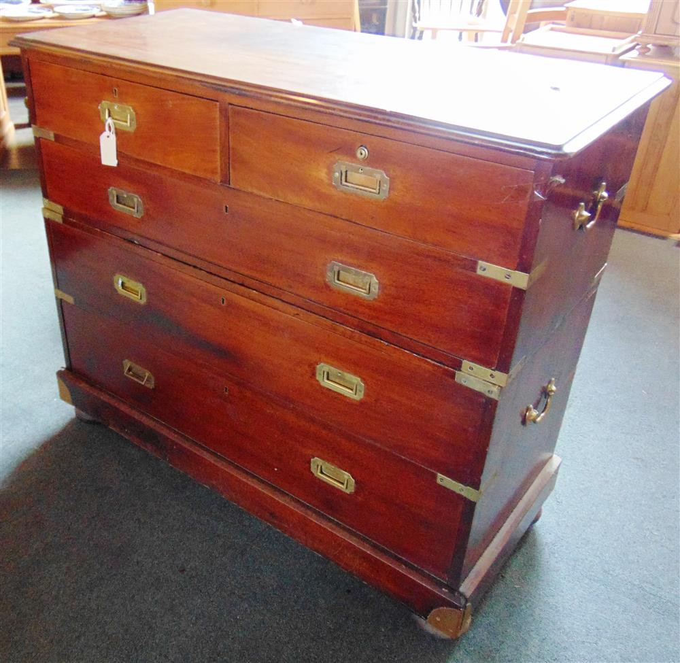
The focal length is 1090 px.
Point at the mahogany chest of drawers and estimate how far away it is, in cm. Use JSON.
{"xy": [336, 271], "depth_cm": 186.1}
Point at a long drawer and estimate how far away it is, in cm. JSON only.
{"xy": [292, 249], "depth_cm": 190.0}
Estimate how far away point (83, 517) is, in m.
2.27
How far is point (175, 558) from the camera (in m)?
2.18
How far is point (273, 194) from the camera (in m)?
1.88
